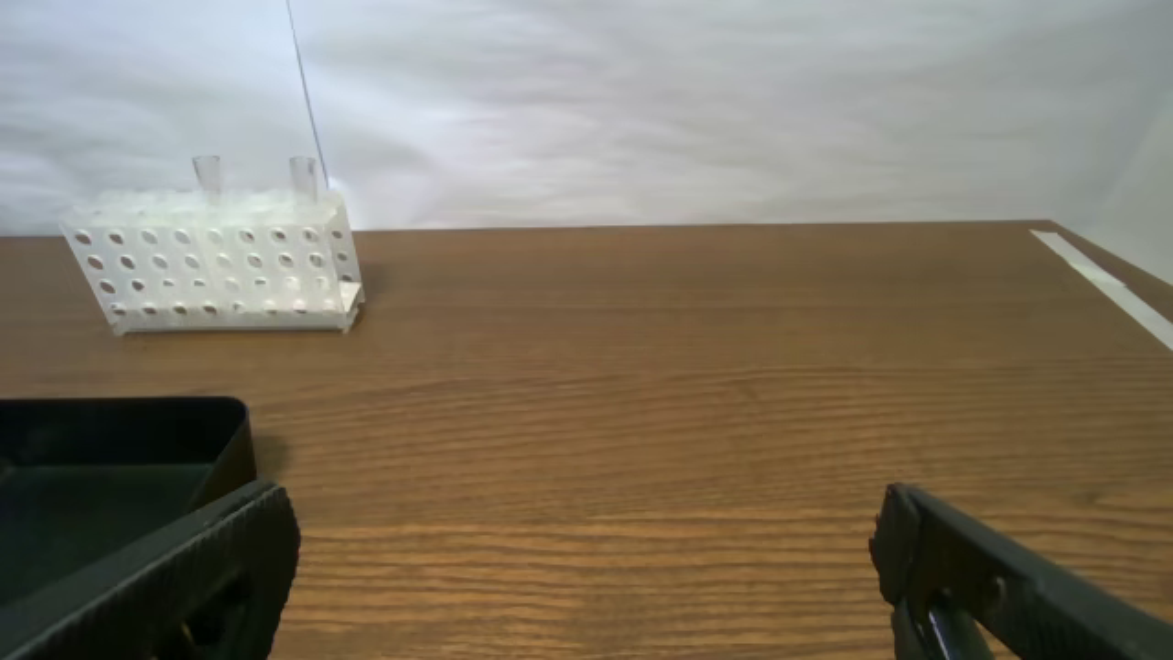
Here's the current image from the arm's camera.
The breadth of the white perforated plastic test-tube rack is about 99 mm.
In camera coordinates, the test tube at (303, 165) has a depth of 557 mm.
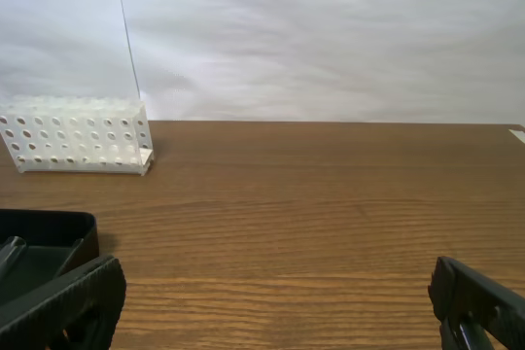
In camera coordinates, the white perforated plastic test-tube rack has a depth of 426 mm.
